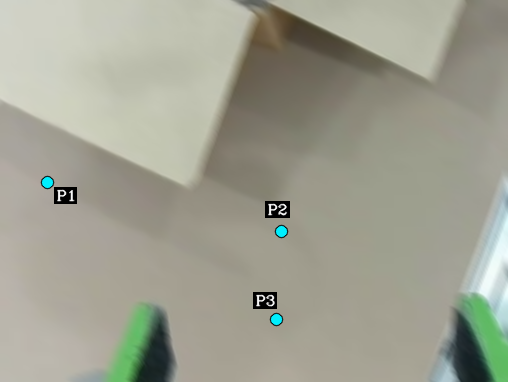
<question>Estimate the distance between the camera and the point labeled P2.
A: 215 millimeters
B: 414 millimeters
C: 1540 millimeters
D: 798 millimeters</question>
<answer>B</answer>
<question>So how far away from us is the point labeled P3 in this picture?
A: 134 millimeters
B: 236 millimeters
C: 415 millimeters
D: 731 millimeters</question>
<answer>C</answer>
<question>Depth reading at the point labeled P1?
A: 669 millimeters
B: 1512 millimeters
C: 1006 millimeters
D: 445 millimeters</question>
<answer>D</answer>
